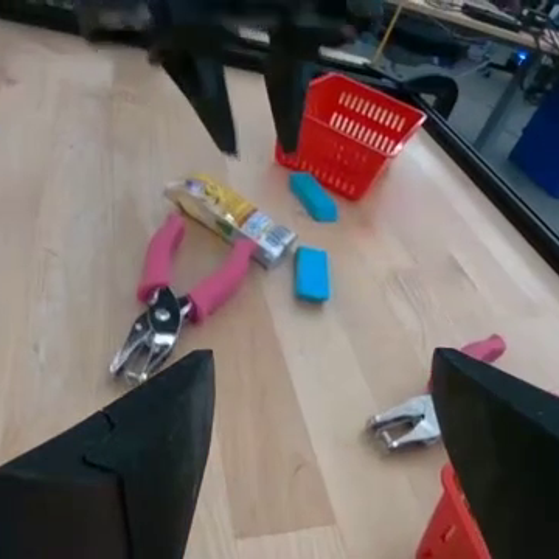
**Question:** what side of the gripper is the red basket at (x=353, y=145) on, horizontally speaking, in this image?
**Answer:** Right.

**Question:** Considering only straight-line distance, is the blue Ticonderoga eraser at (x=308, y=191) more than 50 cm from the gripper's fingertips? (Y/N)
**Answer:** N.

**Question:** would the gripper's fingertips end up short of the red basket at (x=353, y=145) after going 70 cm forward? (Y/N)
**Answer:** N.

